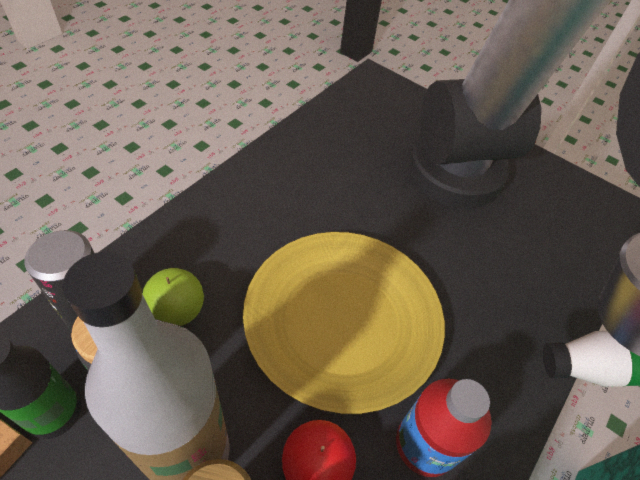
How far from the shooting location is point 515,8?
46.5cm

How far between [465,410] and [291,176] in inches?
15.98

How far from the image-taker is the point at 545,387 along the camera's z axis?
1.722 feet

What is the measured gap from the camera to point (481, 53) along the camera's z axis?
0.537 meters

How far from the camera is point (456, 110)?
57.1cm

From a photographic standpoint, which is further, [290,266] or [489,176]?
[489,176]

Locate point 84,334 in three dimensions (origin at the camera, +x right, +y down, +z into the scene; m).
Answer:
(-0.184, 0.074, 0.382)

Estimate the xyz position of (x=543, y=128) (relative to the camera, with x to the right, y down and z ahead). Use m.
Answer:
(0.952, -0.475, 2.090)

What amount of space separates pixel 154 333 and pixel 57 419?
0.837 feet

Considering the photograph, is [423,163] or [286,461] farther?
[423,163]

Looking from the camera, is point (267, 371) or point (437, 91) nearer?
point (267, 371)

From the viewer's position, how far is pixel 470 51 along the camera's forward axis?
2403 millimetres

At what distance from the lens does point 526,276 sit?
0.611 metres

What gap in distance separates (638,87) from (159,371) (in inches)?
12.28

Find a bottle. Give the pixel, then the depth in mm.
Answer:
(444,426), 387 mm

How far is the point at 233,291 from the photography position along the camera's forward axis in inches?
22.17

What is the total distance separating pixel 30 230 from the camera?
5.120 ft

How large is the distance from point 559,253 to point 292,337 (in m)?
0.368
